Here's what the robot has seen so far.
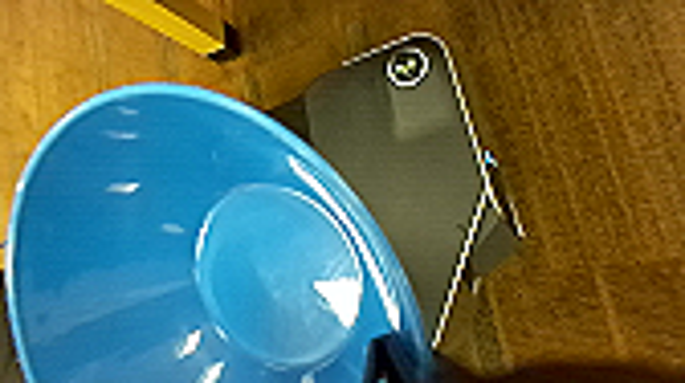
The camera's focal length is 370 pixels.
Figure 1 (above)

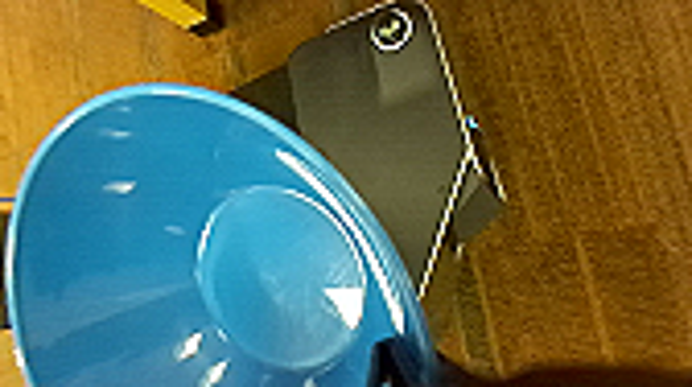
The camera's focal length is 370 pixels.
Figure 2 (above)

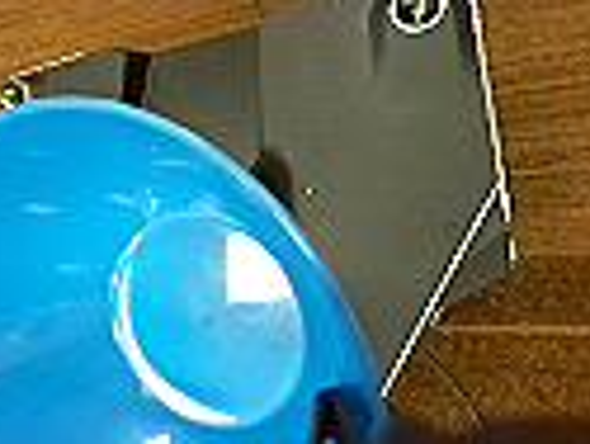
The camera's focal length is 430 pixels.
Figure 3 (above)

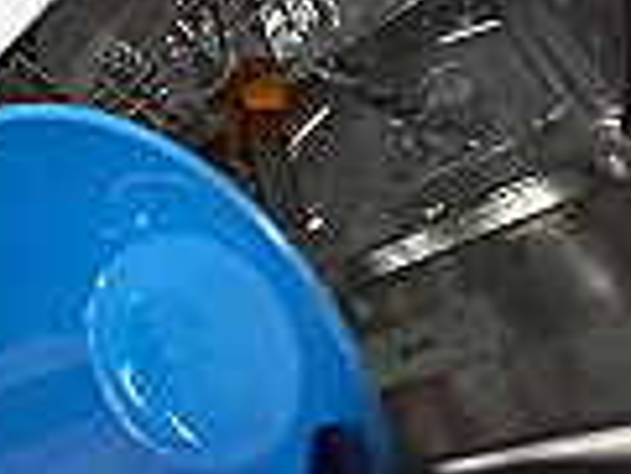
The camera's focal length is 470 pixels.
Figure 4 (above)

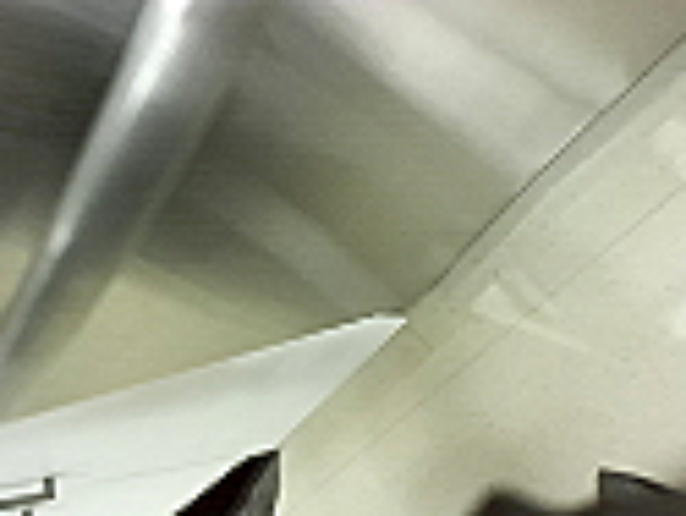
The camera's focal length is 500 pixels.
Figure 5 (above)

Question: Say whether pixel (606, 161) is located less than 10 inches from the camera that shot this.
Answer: No

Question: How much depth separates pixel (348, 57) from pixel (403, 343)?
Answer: By about 28.7 inches.

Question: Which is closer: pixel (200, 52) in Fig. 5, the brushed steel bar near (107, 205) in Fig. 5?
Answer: Closer: pixel (200, 52) in Fig. 5

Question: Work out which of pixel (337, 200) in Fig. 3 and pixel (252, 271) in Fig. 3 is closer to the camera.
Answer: Pixel (252, 271) in Fig. 3, by the look of it.

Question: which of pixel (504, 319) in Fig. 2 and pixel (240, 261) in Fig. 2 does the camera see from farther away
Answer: It's pixel (504, 319) in Fig. 2.

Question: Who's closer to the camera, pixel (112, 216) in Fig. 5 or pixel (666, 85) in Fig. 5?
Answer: Pixel (112, 216) in Fig. 5, it seems.

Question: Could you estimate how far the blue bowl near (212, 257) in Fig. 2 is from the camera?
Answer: Estimated at 7.9 inches.

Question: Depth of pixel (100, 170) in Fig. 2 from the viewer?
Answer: 6.5 inches or so.

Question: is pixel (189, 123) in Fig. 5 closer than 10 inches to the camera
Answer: Yes

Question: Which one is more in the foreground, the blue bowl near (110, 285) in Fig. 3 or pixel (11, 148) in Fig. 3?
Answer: The nearer one is pixel (11, 148) in Fig. 3.

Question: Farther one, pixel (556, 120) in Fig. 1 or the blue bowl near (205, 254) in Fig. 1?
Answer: Pixel (556, 120) in Fig. 1 sits farther back.

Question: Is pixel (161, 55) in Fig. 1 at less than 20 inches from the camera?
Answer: No

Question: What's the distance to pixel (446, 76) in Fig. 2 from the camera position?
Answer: About 18.9 inches from the camera.

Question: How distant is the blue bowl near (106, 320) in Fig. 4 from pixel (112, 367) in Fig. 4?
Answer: Looks like 0.8 inches.

